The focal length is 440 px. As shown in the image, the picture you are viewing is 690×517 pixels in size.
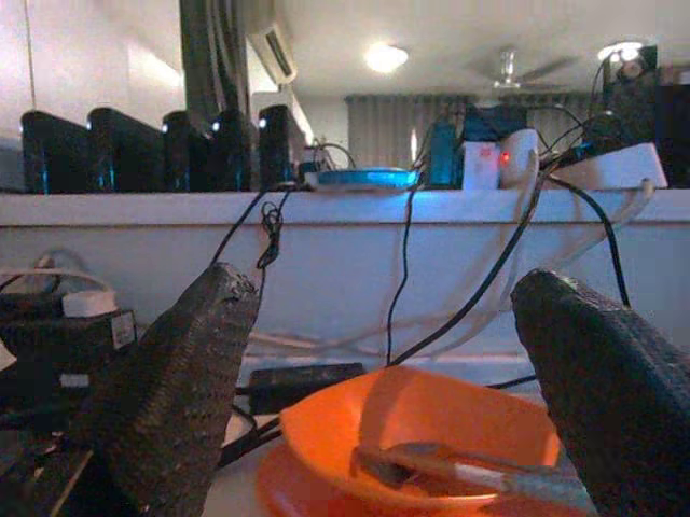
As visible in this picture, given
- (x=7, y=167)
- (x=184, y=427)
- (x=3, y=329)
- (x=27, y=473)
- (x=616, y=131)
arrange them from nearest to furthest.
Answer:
(x=184, y=427), (x=27, y=473), (x=3, y=329), (x=616, y=131), (x=7, y=167)

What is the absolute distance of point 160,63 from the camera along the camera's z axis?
1.011m

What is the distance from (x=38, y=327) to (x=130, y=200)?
0.161 meters

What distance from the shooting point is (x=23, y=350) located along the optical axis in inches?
15.79

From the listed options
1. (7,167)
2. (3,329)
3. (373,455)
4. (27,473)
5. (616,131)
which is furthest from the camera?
(7,167)

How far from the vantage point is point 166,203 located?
19.20 inches

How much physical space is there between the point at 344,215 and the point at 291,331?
146 millimetres

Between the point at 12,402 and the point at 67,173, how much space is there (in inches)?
11.55

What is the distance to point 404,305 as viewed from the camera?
0.493 metres

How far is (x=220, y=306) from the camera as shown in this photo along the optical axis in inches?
3.19

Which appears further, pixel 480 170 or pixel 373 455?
pixel 480 170

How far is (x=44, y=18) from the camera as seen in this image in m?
0.657

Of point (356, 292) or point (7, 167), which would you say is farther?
point (7, 167)

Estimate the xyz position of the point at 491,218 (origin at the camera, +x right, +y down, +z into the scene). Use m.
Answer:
(0.155, -0.046, 0.473)

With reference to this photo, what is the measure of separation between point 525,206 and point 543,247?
0.186 ft

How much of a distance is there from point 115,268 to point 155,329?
19.78 inches

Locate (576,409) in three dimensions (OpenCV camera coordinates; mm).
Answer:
(40, 26, 75)

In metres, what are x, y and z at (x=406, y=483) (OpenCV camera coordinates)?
(0.041, 0.157, 0.305)

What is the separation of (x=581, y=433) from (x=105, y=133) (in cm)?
58.9

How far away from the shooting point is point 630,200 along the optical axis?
1.475 feet

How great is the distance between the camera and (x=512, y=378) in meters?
0.501

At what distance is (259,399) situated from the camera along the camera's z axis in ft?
1.499

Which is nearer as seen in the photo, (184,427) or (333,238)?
(184,427)
